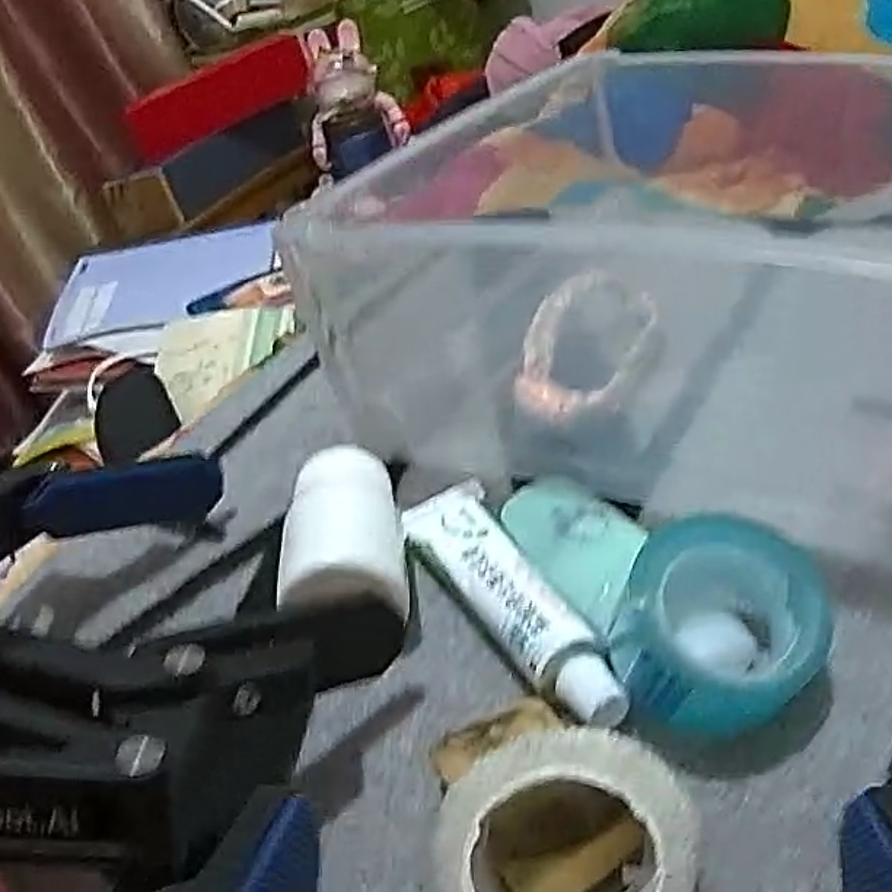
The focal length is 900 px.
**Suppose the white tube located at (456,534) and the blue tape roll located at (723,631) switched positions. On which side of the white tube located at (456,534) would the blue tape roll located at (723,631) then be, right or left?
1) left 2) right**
1) left

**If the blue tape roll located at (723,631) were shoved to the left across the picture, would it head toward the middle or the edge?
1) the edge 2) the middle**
2) the middle

